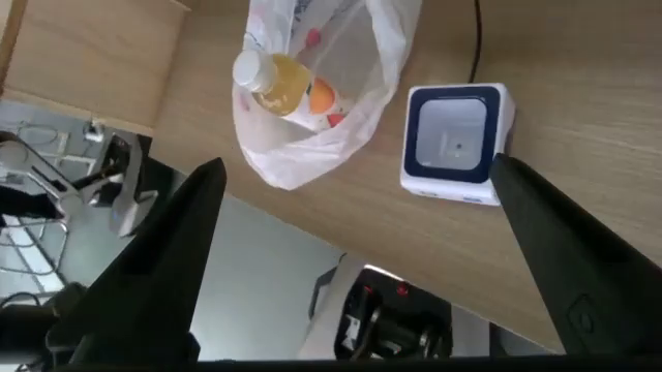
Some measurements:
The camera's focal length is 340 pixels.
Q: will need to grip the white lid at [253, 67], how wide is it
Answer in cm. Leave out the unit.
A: 4.2
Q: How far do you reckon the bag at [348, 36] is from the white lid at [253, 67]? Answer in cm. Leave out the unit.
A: 20.5
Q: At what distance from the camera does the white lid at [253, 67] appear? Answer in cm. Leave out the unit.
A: 32.5
